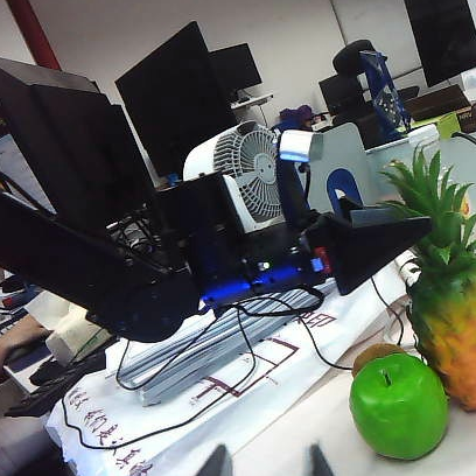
the pineapple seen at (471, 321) left/right of gripper - right
forward reach from fingertips to the pineapple - 10.4 inches
